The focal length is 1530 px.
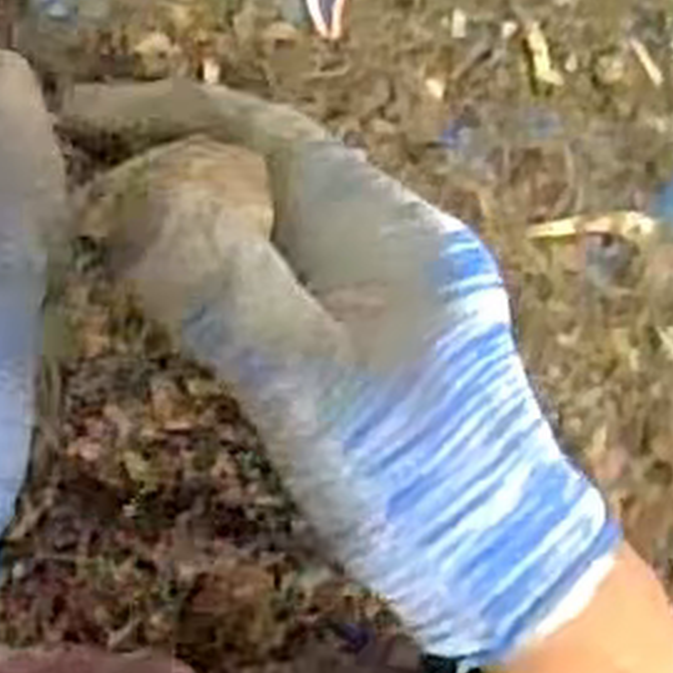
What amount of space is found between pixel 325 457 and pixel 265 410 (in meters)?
0.017

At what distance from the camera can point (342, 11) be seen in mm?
613

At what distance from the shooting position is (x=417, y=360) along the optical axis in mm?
348

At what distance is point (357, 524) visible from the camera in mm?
349

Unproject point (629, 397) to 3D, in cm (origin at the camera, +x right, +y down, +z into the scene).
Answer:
(11.5, 2.4, 61.6)

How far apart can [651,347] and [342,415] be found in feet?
1.018

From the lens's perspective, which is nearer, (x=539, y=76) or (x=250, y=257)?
(x=250, y=257)

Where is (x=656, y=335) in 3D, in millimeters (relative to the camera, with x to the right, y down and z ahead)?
(129, -1, 633)

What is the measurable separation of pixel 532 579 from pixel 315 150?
0.362ft

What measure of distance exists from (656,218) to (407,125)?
4.51 inches

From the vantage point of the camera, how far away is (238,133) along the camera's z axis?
0.363 meters

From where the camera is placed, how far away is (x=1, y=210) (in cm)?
33.7

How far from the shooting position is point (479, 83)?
0.627 metres

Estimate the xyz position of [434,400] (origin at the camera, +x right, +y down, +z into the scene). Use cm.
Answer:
(2.2, 1.4, 34.7)

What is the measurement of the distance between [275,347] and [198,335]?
0.018 metres

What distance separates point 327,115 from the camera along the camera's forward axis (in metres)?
0.596

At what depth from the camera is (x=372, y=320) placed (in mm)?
353

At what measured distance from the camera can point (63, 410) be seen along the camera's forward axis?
55.5 cm

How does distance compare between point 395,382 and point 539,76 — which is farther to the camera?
point 539,76

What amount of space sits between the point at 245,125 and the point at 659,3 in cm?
34.2
